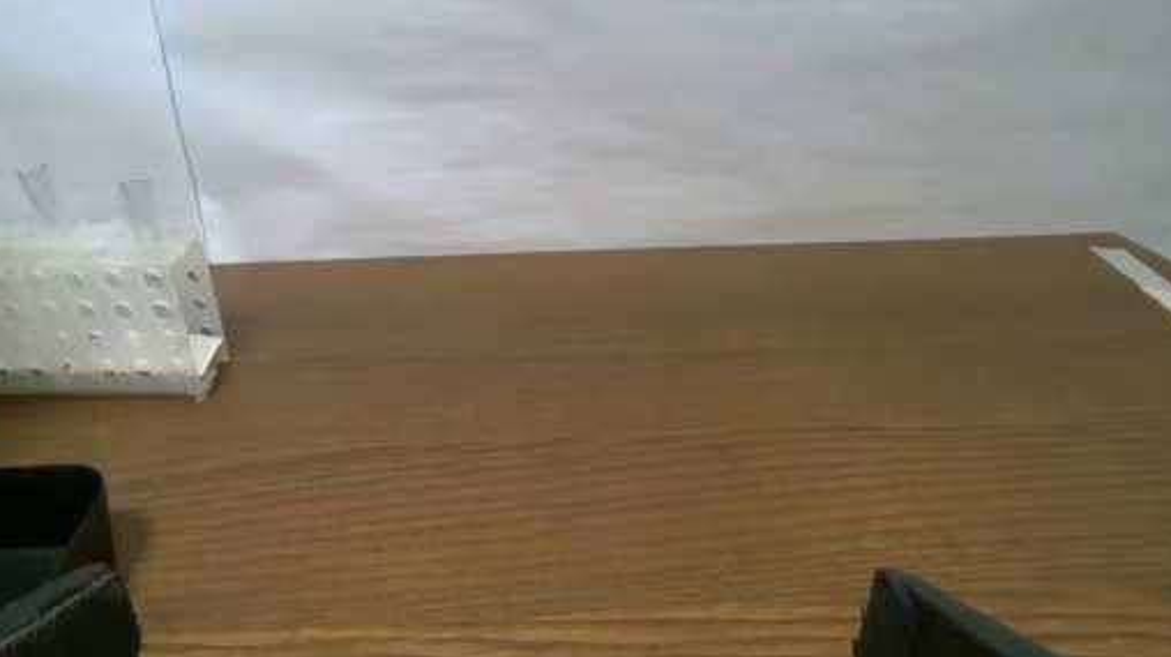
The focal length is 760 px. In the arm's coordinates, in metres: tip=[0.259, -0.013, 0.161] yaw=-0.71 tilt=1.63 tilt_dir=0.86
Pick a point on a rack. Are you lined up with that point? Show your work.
Rack: pixel (49, 314)
Where the gripper would land if it went straight down: below the image
Gap right in the image ~ -0.279 m
Gap up in the image ~ 0.303 m
Image right, in the arm's axes = (cos(yaw), sin(yaw)) = (cos(-0.71), sin(-0.71)) = (0.758, -0.652)
Image up, in the arm's axes = (-sin(yaw), cos(yaw)) = (0.652, 0.758)
Move = gap right * image right + gap up * image up = -0.279 * (0.758, -0.652) + 0.303 * (0.652, 0.758) = (-0.014, 0.412) m
Goal = tip + move = (0.259, -0.013) + (-0.014, 0.412) = (0.245, 0.399) m
Distance to move = sqrt((-0.014)**2 + 0.412**2) = 0.412 m
Lined up (within 0.02 m)? 0.412 >= 0.02, so no
